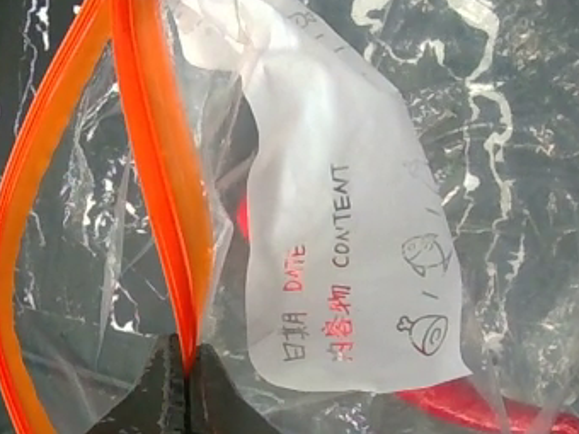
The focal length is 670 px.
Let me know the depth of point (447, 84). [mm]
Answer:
303 millimetres
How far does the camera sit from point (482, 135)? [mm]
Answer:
297 millimetres
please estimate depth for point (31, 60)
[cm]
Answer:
42.6 centimetres
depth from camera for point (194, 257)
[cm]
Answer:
12.2 centimetres
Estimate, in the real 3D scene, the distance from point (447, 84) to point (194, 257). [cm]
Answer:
20.9 centimetres
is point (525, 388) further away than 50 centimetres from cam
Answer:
No
